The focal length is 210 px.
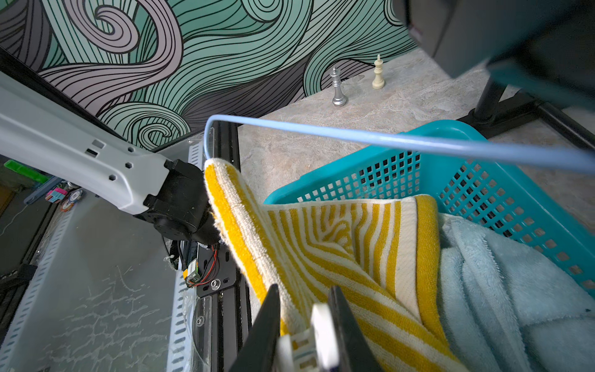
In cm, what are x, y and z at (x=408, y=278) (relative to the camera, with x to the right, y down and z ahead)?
(8.9, 7.5, 17.7)

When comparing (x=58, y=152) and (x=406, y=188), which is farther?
(x=406, y=188)

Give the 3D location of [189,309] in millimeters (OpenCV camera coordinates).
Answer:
(-179, 184, 329)

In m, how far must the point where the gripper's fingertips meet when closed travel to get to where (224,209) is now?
0.06

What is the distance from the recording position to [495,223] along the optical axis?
229mm

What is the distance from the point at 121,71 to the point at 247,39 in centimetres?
26.3

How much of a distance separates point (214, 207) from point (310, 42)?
18.63 inches

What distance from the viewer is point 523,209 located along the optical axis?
194 millimetres

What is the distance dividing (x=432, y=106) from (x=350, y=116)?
152mm

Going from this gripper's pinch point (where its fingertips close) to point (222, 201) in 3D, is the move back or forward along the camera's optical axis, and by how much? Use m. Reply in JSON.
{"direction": "forward", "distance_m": 0.025}

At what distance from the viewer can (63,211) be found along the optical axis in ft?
1.86

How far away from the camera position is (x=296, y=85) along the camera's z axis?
53.8cm

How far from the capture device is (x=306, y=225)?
7.37 inches

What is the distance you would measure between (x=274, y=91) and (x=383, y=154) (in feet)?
1.24

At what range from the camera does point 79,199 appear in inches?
22.67

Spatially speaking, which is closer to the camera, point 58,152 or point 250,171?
point 58,152

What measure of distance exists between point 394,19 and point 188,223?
22.93 inches

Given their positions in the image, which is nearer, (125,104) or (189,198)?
(189,198)

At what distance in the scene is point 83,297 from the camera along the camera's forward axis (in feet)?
1.33

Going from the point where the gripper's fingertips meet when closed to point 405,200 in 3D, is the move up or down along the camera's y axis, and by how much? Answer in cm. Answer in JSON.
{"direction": "up", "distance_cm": 3.2}

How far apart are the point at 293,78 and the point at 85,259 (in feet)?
1.99

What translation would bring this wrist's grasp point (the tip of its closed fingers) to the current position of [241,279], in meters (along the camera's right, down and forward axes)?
(-0.096, 0.089, 0.231)

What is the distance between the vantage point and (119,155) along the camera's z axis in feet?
0.74

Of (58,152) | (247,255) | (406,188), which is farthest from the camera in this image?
(406,188)

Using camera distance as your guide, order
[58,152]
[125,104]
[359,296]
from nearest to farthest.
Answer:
[359,296] → [58,152] → [125,104]

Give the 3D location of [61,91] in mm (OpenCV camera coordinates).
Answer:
(-493, -175, 426)

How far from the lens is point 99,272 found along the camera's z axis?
42.5 cm
